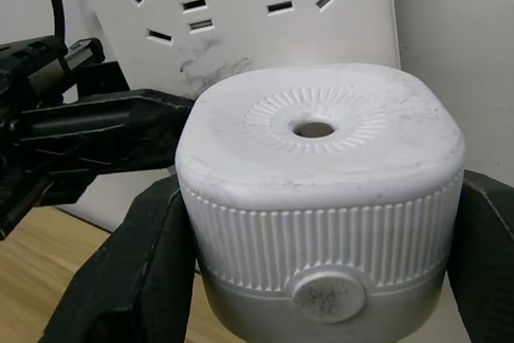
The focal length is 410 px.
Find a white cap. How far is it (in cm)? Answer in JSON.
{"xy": [318, 173], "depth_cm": 6.8}
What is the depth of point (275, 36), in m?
0.122
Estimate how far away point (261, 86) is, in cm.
10.4
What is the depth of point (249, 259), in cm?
7.3
